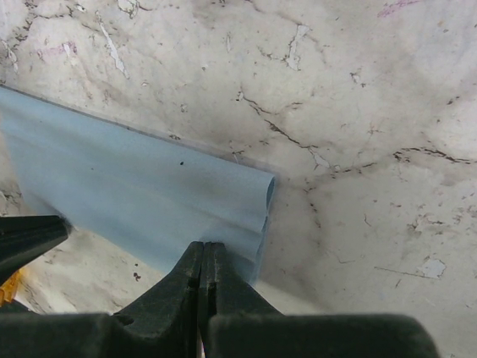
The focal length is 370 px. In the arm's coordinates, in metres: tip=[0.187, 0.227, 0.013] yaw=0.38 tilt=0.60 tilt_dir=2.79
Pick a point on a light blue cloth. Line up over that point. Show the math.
Light blue cloth: pixel (134, 187)
Spot straight below the gripper: (211, 244)
Offset right in the image ~ -0.035 m
Offset up in the image ~ 0.020 m
Image right, in the arm's axes = (cos(yaw), sin(yaw)) = (cos(0.38), sin(0.38)) = (0.929, 0.371)
Image up, in the arm's axes = (-sin(yaw), cos(yaw)) = (-0.371, 0.929)
Move = offset right * image right + offset up * image up = -0.035 * (0.929, 0.371) + 0.020 * (-0.371, 0.929) = (-0.040, 0.006) m
Goal = tip + move = (0.187, 0.227) + (-0.040, 0.006) = (0.147, 0.233) m
Length of the move = sqrt((-0.040)**2 + 0.006**2) = 0.040 m
Lined up before the move (within 0.02 m)? 0.040 >= 0.02, so no
